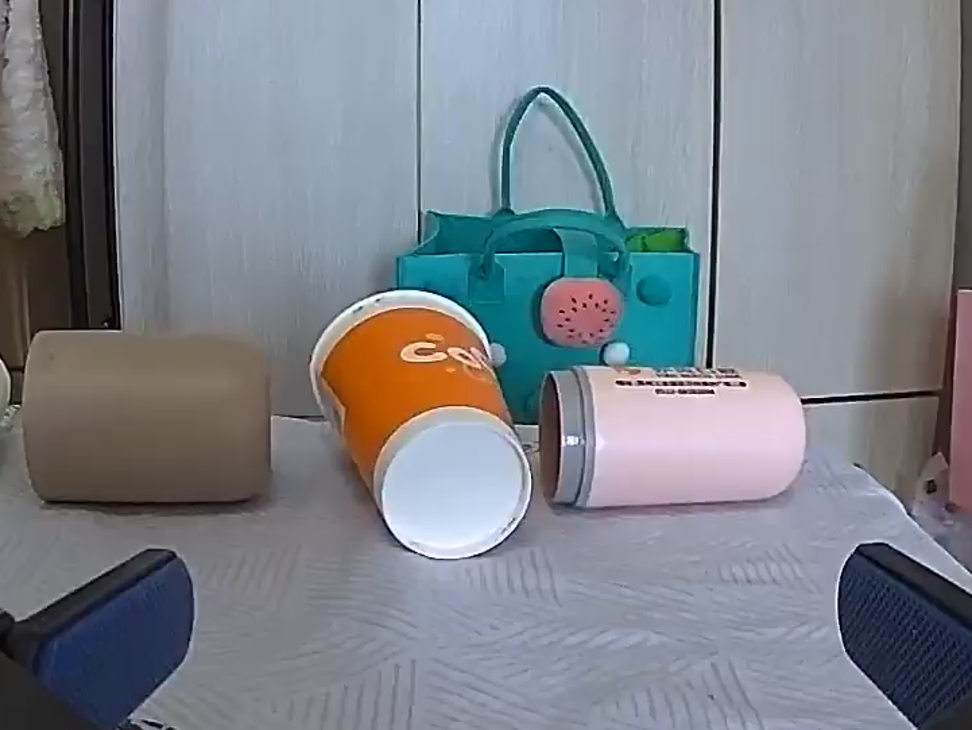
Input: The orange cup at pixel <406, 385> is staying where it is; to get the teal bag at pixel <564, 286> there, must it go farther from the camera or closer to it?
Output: closer
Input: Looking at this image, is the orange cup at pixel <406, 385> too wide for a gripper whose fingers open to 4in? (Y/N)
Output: N
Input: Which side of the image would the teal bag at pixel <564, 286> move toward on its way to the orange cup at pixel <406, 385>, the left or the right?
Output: left
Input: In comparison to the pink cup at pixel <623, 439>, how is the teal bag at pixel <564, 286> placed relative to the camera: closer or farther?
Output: farther
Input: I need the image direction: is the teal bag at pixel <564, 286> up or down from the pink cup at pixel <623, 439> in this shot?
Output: up
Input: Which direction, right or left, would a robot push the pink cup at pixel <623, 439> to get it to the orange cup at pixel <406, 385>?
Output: left
